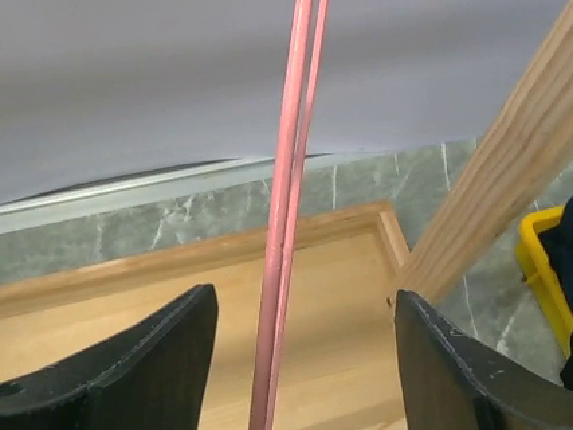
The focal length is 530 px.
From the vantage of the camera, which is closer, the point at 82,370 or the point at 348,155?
the point at 82,370

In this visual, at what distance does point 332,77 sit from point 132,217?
27.5 cm

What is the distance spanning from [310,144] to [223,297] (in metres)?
0.226

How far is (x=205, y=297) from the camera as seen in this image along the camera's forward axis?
13.7 centimetres

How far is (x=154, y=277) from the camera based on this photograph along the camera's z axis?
0.560 metres

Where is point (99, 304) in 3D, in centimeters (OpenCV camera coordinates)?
(-19.3, 9.3, 55.7)

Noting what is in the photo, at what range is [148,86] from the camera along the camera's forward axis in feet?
1.740

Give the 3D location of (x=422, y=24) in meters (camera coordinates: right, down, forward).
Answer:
(0.137, -0.191, 0.527)

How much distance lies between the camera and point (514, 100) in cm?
27.5

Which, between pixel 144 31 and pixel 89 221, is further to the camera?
pixel 89 221

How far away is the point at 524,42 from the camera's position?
0.576 meters

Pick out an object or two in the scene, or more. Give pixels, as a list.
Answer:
- pink hanger wire (282, 261)

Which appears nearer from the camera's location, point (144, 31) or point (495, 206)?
point (495, 206)

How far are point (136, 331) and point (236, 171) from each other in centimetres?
55.4

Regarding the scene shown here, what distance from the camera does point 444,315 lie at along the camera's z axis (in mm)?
571

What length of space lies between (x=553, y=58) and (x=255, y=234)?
363mm

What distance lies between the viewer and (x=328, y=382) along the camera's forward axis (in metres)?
0.526

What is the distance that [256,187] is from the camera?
0.640 m
